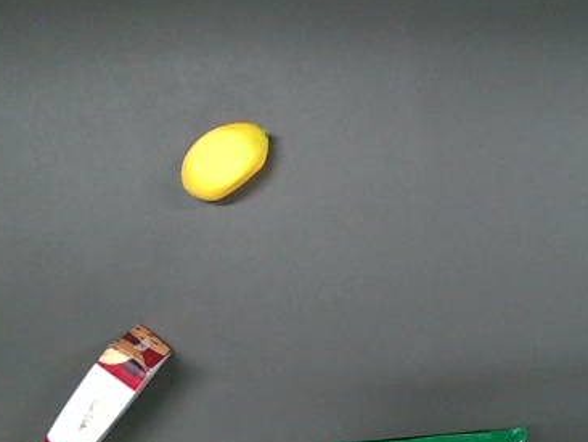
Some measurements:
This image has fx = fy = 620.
(1) What's the depth to the surface at [556, 394]? A rough figure will do.
Solution: 55 cm
(2) What's the length of the vector from the surface at [469, 431] to the surface at [293, 28]? A rough figure will do.
Solution: 40 cm
(3) Say how far the surface at [355, 198] is from the surface at [84, 84]. A rough figure will do.
Solution: 26 cm
(4) quick q: the surface at [293, 28] under 30 cm from the cam?
Solution: nope
